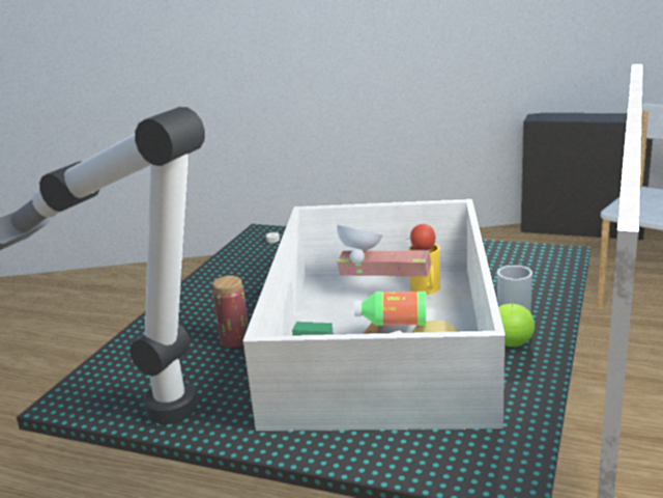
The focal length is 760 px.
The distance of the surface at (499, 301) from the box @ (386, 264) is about 0.24 m.
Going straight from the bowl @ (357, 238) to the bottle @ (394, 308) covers 0.21 m.
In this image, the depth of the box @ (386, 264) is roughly 1.57 m.
